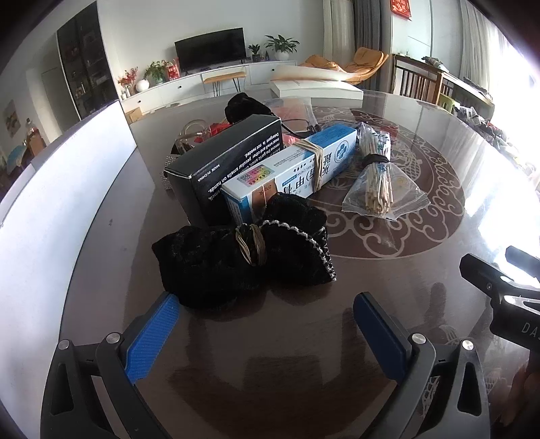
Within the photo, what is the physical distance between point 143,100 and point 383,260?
4.126 metres

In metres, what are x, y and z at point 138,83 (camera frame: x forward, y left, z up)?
(2.451, 2.225, 2.585)

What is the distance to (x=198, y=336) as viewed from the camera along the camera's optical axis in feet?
0.484

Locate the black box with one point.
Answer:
(219,161)

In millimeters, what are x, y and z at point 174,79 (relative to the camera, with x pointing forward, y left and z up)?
(2598, 1546, 2573)

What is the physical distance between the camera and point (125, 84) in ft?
7.805

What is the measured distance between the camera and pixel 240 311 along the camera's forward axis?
0.525 feet

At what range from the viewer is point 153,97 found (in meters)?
2.713

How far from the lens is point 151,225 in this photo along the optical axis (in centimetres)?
23.0

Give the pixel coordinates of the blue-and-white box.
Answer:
(290, 169)

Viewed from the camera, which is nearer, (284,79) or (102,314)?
(102,314)

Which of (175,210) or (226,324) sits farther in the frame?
(175,210)

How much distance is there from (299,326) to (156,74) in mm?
4091

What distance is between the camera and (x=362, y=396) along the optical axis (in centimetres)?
10.3

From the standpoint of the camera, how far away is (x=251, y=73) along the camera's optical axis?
8.715ft

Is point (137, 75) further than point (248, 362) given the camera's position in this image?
Yes

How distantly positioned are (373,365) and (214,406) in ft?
0.401

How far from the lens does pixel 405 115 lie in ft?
1.465

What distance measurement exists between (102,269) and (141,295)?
80 millimetres
